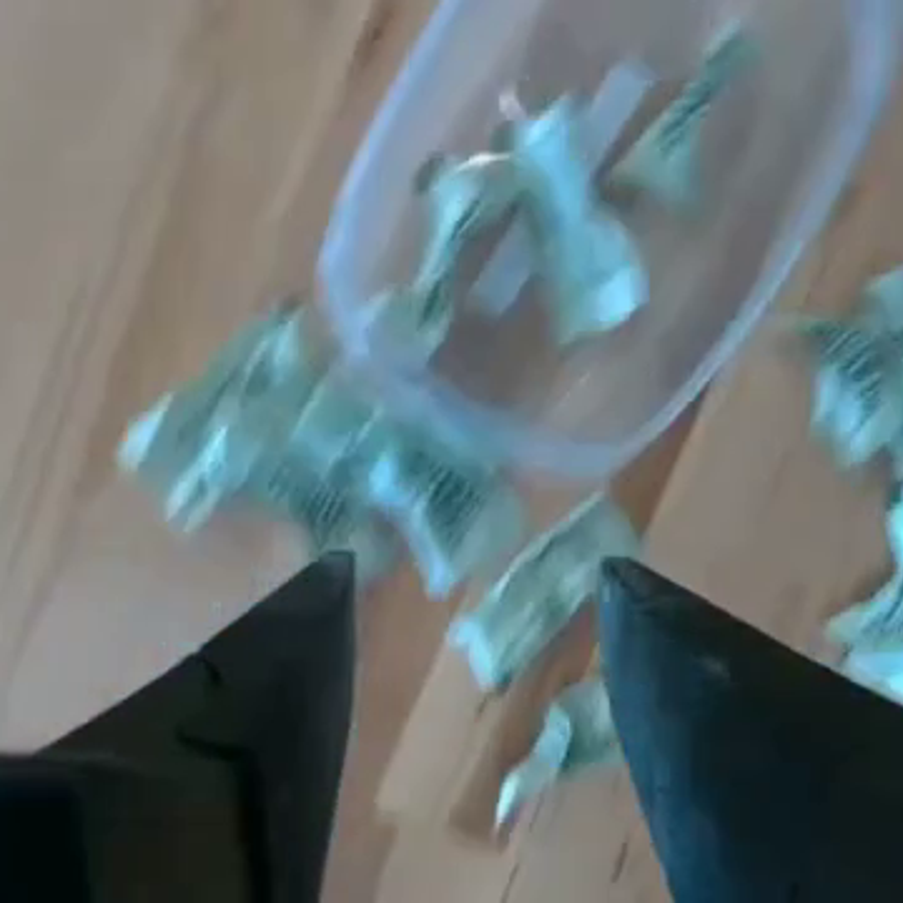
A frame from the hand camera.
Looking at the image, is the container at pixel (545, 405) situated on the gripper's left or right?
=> Right
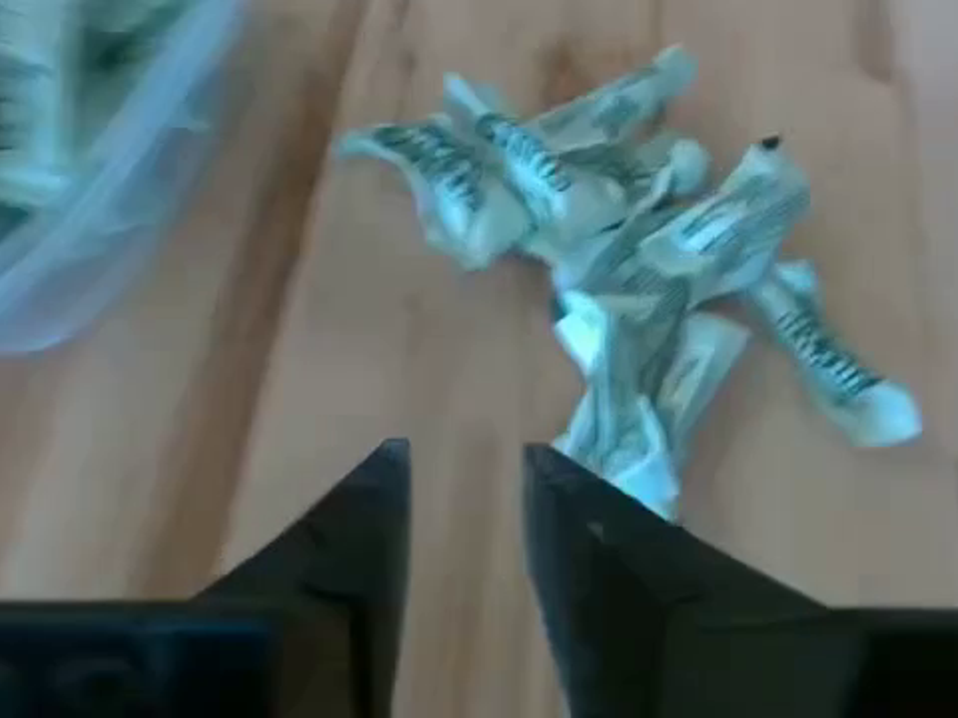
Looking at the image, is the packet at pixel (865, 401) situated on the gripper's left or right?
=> Right
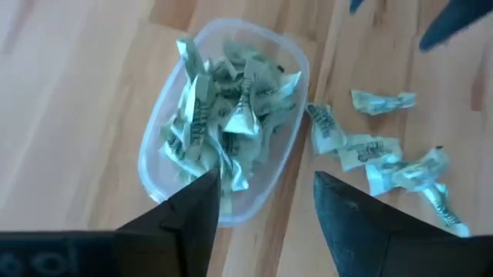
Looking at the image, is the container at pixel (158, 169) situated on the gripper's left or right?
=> Left
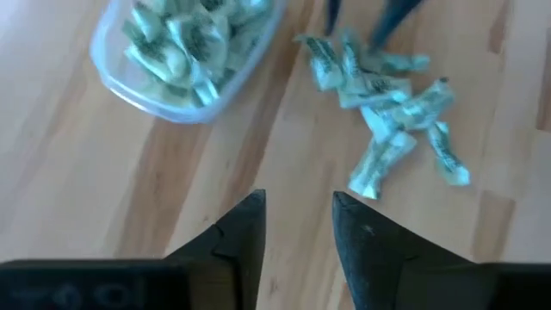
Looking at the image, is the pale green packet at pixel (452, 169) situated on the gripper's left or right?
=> Right
